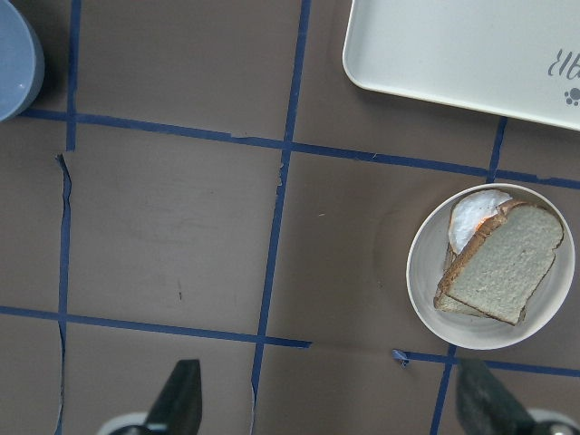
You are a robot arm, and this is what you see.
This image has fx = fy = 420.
<question>the plate at <466, 331> broader than 50 centimetres
(Y/N)</question>
<answer>N</answer>
<question>How far is the egg from where the picture was taken in centimeters? Answer in a sentence.</question>
<answer>The estimated depth of the egg from the camera is 47 centimetres.</answer>
